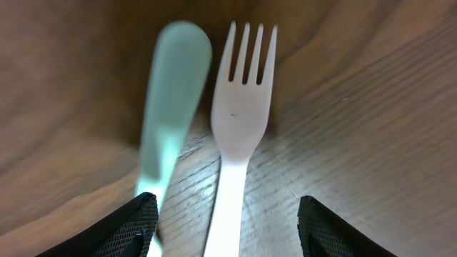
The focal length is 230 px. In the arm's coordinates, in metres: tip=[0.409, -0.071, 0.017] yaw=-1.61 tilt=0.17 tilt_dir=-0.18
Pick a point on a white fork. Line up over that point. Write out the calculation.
White fork: pixel (239, 143)
Going straight down, the gripper lands at: (225, 182)
Offset right in the image: about 0.007 m
Offset up in the image: about 0.021 m
Image right, in the arm's axes = (cos(yaw), sin(yaw)) = (cos(-1.61), sin(-1.61)) = (-0.039, -0.999)
Image up, in the arm's axes = (-sin(yaw), cos(yaw)) = (0.999, -0.039)
Move = offset right * image right + offset up * image up = 0.007 * (-0.039, -0.999) + 0.021 * (0.999, -0.039) = (0.021, -0.008) m
Target = tip + move = (0.409, -0.071) + (0.021, -0.008) = (0.430, -0.079) m
Distance to move = sqrt(0.021^2 + (-0.008)^2) = 0.022 m
Already lined up (within 0.02 m)? 0.022 >= 0.02, so no
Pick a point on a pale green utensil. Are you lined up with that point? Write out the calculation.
Pale green utensil: pixel (168, 107)
Going straight down, the gripper lands at: (225, 182)
Offset right in the image: about -0.027 m
Offset up in the image: about 0.039 m
Image right, in the arm's axes = (cos(yaw), sin(yaw)) = (cos(-1.61), sin(-1.61)) = (-0.039, -0.999)
Image up, in the arm's axes = (-sin(yaw), cos(yaw)) = (0.999, -0.039)
Move = offset right * image right + offset up * image up = -0.027 * (-0.039, -0.999) + 0.039 * (0.999, -0.039) = (0.040, 0.025) m
Target = tip + move = (0.409, -0.071) + (0.040, 0.025) = (0.449, -0.046) m
Distance to move = sqrt(0.040^2 + 0.025^2) = 0.047 m
Lined up (within 0.02 m)? 0.047 >= 0.02, so no
